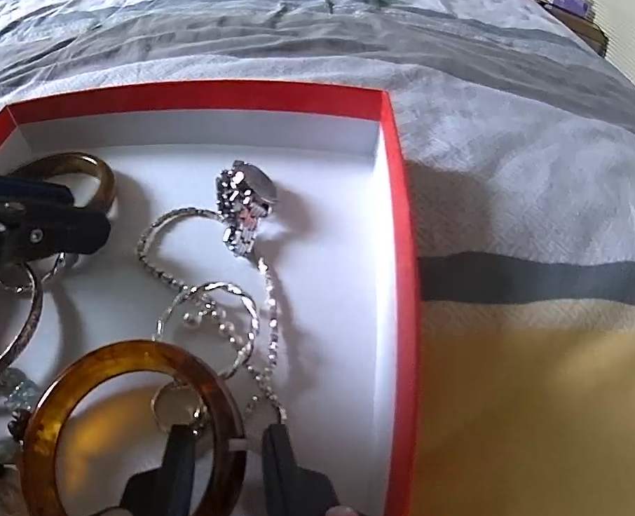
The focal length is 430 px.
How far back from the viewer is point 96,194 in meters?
0.174

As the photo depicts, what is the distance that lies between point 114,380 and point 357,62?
0.259m

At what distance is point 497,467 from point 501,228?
107mm

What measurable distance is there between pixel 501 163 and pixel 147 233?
7.34 inches

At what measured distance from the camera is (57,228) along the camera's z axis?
0.441 ft

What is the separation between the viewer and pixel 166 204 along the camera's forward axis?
18.5 centimetres

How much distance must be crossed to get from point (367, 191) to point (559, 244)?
0.313 ft

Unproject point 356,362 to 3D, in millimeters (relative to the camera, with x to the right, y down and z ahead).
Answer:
(14, 35, 144)

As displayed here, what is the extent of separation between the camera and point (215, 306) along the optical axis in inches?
6.04

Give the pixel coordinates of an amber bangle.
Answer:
(52, 421)

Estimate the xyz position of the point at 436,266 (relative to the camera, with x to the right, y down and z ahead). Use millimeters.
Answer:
(48, 2, 168)

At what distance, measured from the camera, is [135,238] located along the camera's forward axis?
0.173m

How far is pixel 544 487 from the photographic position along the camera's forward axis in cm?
11.1

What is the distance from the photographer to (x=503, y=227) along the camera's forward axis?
7.30 inches

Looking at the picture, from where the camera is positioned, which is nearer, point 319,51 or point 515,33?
point 319,51

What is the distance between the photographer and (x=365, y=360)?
0.144 meters

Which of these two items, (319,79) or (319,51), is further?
(319,51)

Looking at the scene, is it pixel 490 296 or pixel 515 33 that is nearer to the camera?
pixel 490 296
